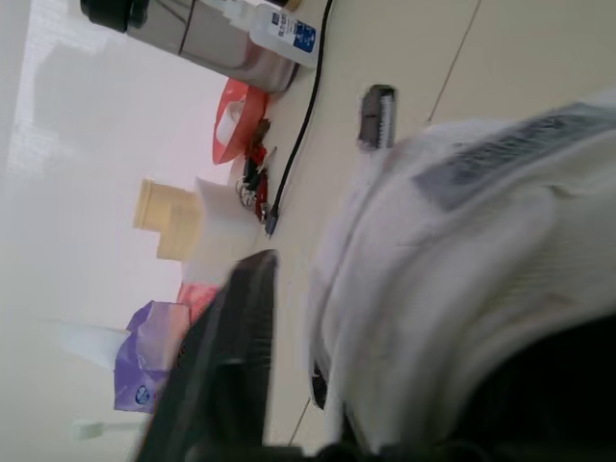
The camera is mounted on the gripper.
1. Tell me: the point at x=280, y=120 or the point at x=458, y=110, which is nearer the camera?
The point at x=458, y=110 is closest.
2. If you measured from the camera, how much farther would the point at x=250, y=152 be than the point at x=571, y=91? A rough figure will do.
About 0.35m.
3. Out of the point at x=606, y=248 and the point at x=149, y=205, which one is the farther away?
That's the point at x=149, y=205.
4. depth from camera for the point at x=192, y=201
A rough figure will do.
The point at x=192, y=201 sits about 0.45m away.
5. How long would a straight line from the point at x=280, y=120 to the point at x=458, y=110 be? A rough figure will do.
Just about 0.28m.
